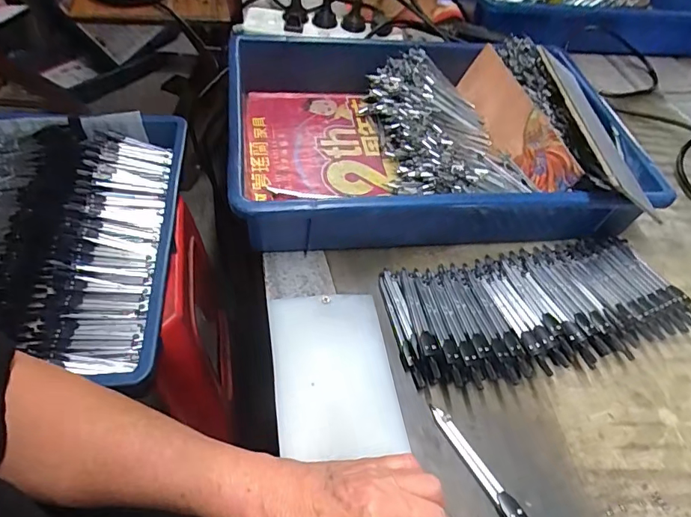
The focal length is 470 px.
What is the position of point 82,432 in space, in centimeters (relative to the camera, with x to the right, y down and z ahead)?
(-15.7, 10.4, 28.0)

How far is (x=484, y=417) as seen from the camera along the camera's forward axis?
0.369 meters

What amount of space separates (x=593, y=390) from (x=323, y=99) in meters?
0.434

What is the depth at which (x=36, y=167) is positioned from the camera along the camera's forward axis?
2.009 ft

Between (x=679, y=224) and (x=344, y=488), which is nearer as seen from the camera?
(x=344, y=488)

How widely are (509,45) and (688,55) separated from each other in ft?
1.358

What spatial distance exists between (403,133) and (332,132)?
0.292ft

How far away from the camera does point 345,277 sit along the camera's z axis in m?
0.444

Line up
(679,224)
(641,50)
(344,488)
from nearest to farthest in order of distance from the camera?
1. (344,488)
2. (679,224)
3. (641,50)

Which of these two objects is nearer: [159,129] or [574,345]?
[574,345]

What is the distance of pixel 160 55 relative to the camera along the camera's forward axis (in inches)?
53.46

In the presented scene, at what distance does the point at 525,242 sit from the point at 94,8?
2.514 feet

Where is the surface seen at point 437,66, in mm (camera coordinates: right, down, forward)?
(110, -229, 560)

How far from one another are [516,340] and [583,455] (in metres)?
0.099

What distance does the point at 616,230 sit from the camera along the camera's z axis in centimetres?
48.8

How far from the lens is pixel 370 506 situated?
0.257 m

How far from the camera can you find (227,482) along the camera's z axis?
275mm

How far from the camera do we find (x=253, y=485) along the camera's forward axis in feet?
0.905

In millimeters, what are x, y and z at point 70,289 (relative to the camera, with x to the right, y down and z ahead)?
(-311, 35, 536)

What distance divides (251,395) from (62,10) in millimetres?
1202

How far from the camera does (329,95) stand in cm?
58.7

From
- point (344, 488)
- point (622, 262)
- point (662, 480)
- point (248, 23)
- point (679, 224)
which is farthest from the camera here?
point (248, 23)
